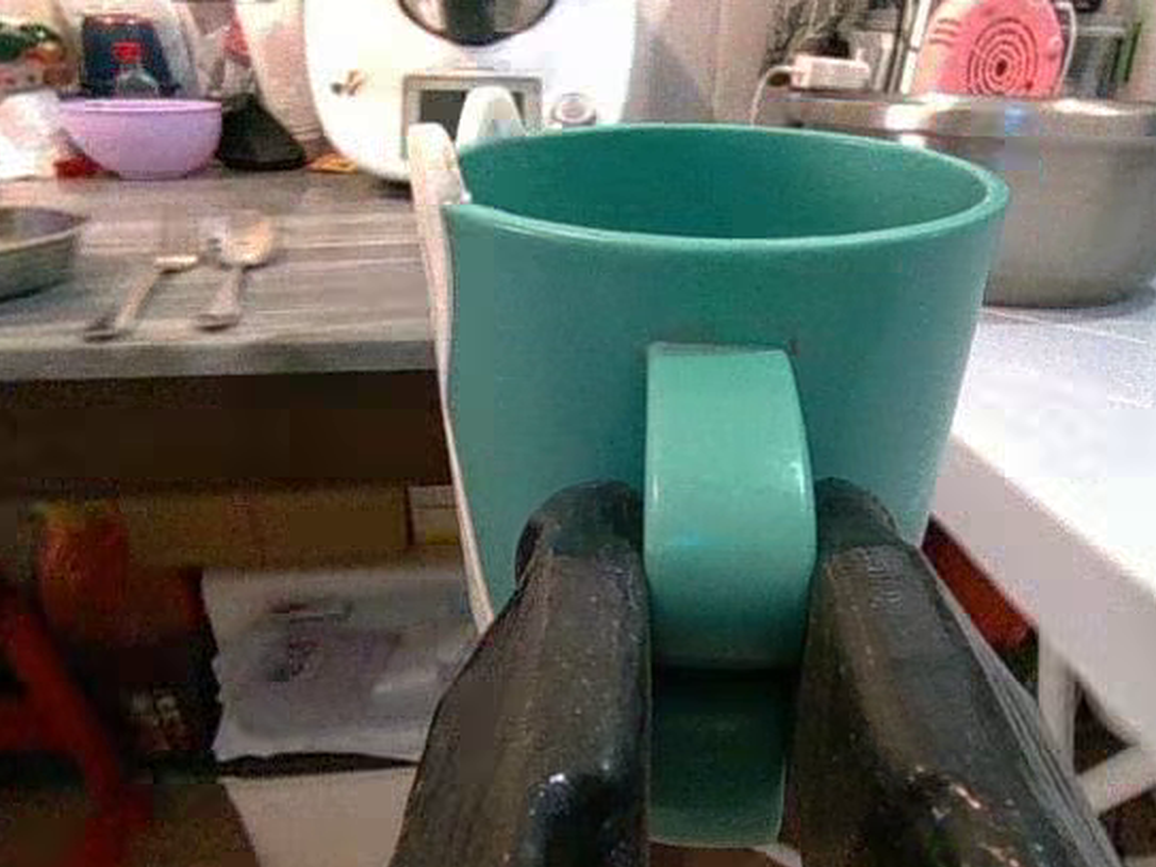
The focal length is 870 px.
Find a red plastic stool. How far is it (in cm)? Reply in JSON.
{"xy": [30, 714], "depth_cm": 95.9}
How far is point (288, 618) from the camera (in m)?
0.959
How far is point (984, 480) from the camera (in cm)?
30.5
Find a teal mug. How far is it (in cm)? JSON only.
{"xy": [712, 318], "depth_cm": 8.9}
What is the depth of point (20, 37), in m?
0.837
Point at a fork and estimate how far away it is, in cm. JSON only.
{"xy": [177, 250], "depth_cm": 54.5}
